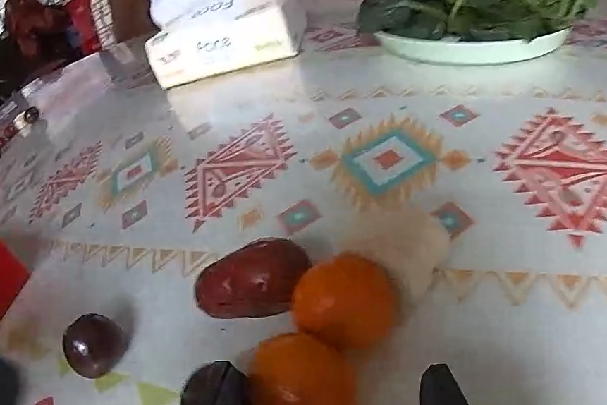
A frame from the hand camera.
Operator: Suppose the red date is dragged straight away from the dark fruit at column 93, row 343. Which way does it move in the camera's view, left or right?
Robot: right
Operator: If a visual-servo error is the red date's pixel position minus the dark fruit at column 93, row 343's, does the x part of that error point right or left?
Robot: right
